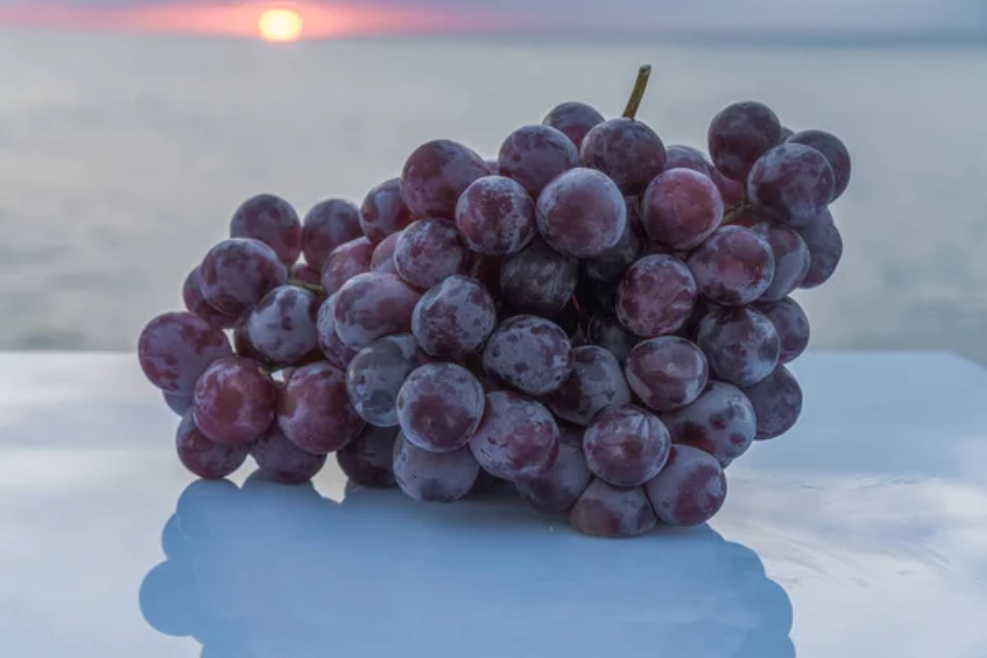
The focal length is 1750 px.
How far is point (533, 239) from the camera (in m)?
0.447
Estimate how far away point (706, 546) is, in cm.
44.5
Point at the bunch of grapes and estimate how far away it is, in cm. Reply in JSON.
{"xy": [518, 319], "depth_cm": 44.3}
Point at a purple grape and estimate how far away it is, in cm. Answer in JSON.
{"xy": [180, 351], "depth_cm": 48.5}
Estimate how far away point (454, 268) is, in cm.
44.7
